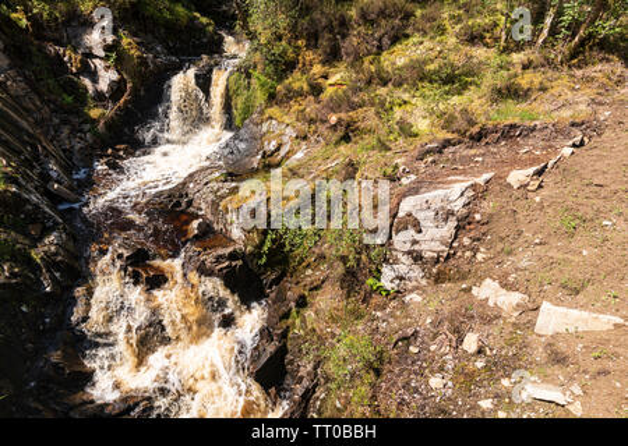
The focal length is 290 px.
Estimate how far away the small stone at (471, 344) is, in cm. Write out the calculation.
Edge pixels: (475, 333), (467, 353)
Physical size ≈ 34.5 cm
Size in the image = √((475 − 467)² + (353 − 333)²) = 22 px
Depth = focal length × physical size ÷ size in the image = 290 × 34.5 ÷ 22 = 454.8 cm
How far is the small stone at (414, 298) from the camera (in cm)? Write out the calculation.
Edge pixels: (403, 299), (422, 298)
Physical size ≈ 39.3 cm
Size in the image = √((422 − 403)² + (299 − 298)²) = 19 px
Depth = focal length × physical size ÷ size in the image = 290 × 39.3 ÷ 19 = 599.8 cm
